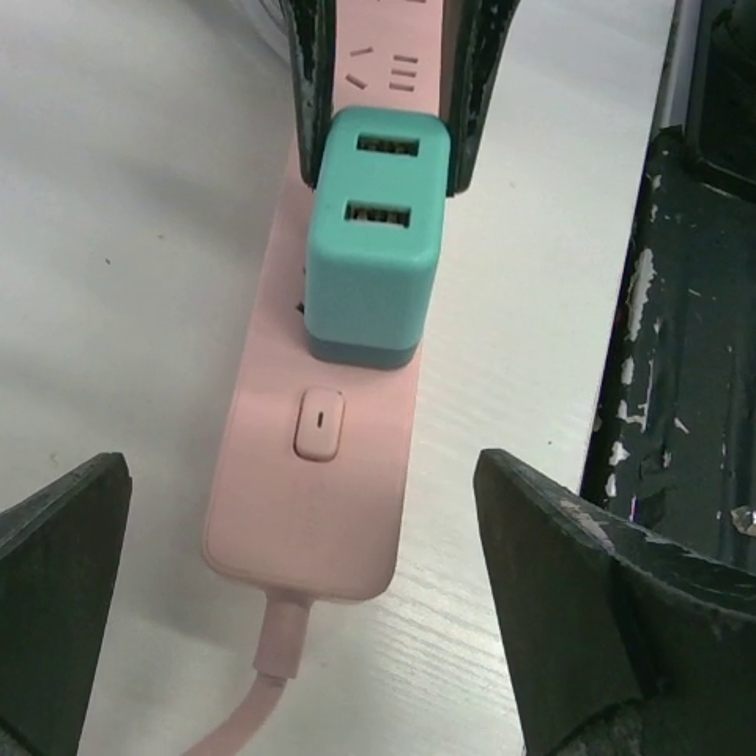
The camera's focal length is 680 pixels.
[request] Is the teal plug narrow enough for the jaws at an opening of 10 mm?
A. Yes B. No
[reply] B. No
[request] Within the camera frame, is the teal plug situated up or down from the switch?
A. up B. down
[reply] A. up
[request] Which way in the image, up or down, should the robot move the teal plug to put it at the pink power strip?
A. up B. down
[reply] B. down
